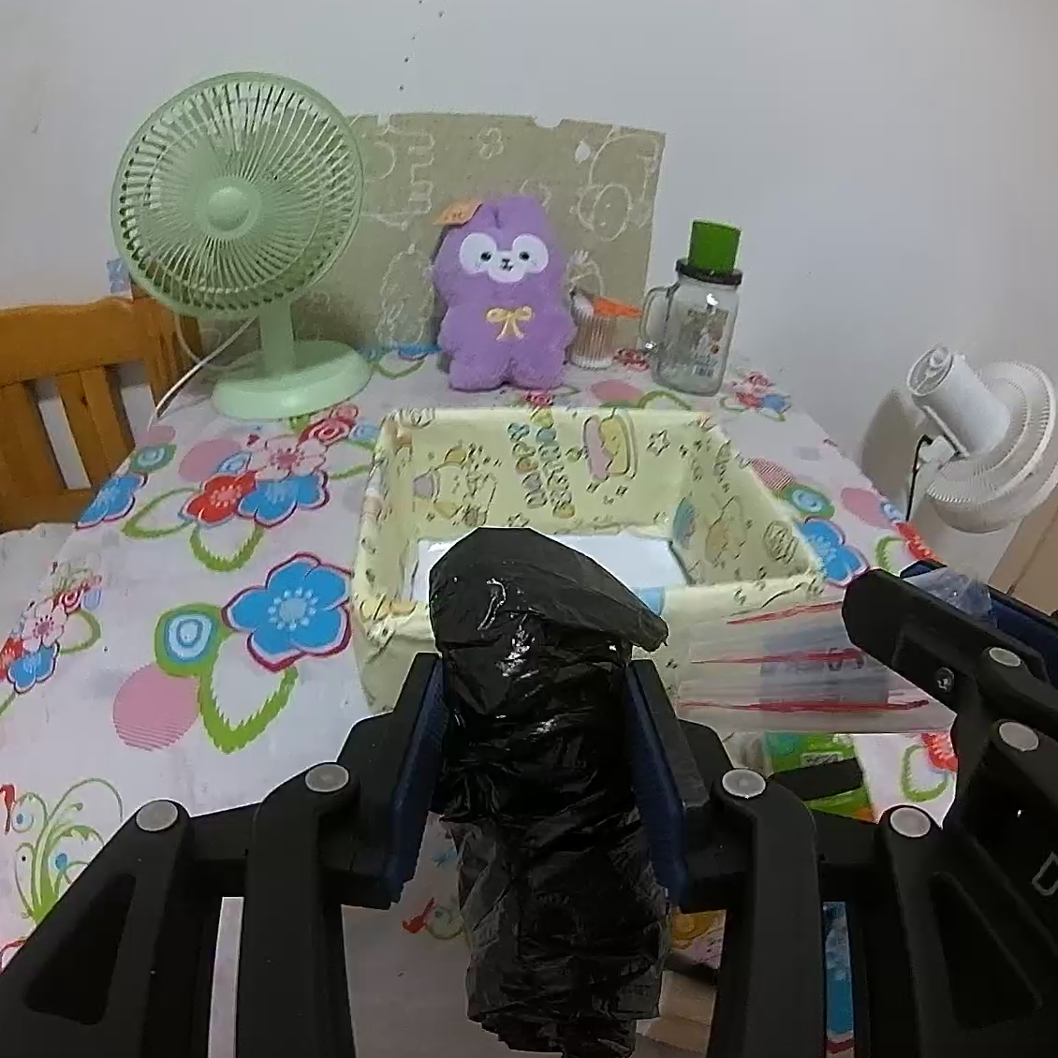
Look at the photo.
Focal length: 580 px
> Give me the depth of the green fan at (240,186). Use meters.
around 0.340 m
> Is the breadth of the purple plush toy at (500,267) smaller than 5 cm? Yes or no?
no
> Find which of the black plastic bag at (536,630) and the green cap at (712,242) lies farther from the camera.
the green cap
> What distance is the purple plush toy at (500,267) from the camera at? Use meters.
around 0.537 m
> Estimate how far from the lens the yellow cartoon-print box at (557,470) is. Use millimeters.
around 340 mm
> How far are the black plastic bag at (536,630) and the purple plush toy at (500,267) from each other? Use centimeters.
around 51.1 cm
